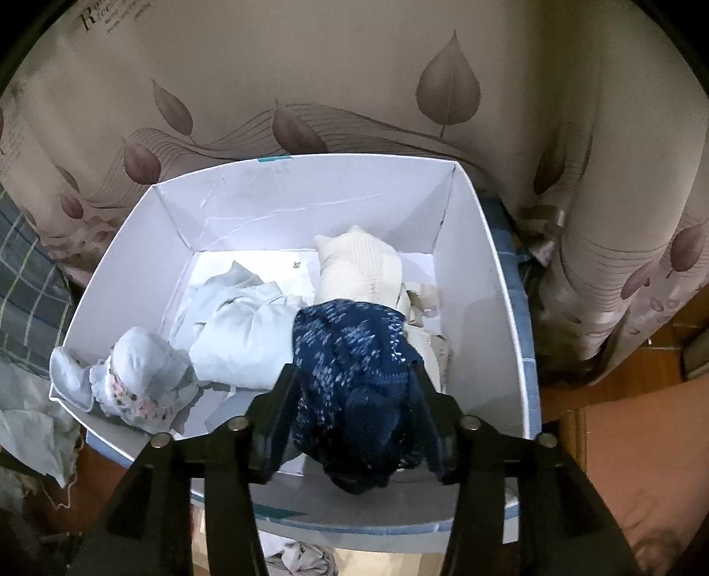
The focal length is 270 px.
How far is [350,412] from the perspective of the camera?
0.104 metres

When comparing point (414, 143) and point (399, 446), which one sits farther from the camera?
point (414, 143)

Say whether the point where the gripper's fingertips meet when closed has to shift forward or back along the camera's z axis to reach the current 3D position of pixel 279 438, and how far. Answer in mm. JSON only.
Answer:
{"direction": "back", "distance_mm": 52}

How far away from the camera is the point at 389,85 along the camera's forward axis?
0.545ft

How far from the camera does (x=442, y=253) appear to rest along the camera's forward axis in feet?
0.785

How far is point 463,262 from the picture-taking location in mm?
185

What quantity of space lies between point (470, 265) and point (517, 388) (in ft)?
0.305

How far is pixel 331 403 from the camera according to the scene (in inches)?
4.23

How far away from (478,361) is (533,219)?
26.3 cm

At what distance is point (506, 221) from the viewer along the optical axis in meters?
0.300

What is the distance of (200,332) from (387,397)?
0.419 ft

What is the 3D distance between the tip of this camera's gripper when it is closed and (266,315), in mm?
67

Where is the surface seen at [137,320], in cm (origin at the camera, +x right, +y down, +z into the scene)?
(-21.0, 2.0, 20.5)

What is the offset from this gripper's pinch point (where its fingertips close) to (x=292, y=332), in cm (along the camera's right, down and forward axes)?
(-3.4, -1.9, 1.6)

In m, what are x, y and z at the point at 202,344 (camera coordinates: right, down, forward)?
(-0.095, 0.028, 0.153)

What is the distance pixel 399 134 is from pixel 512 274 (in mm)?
186

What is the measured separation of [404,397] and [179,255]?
0.965 ft

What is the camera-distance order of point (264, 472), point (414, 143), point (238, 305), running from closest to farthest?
point (264, 472)
point (238, 305)
point (414, 143)

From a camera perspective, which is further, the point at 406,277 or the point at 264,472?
the point at 406,277

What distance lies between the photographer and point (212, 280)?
0.197 metres

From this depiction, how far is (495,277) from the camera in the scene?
0.132 m

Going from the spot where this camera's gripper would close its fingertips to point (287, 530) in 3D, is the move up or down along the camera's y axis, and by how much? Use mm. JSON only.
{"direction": "down", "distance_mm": 141}

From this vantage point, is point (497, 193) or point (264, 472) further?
point (497, 193)

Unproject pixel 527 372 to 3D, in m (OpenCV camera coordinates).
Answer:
(0.156, 0.065, 0.203)

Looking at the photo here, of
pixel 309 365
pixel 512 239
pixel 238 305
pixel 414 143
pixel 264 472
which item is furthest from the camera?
pixel 512 239

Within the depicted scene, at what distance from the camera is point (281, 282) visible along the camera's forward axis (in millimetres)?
268

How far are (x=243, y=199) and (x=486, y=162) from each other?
0.801ft
